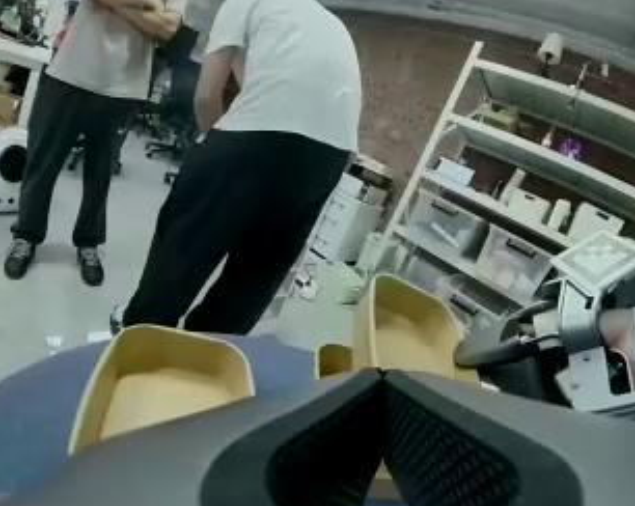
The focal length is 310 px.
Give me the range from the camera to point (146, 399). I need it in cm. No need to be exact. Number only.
25
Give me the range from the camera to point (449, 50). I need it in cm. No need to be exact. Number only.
229
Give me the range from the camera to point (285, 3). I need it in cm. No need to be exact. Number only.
65
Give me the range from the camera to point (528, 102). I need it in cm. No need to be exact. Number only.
174
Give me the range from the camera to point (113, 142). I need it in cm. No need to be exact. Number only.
127
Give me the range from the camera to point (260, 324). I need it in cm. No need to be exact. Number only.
140
